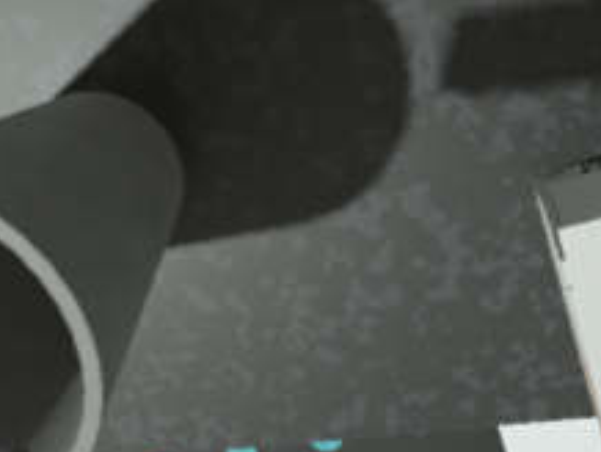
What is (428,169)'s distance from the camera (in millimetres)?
226

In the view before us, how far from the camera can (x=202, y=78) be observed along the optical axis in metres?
0.22

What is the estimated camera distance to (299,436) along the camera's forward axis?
0.854ft

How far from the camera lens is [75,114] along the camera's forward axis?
0.20m
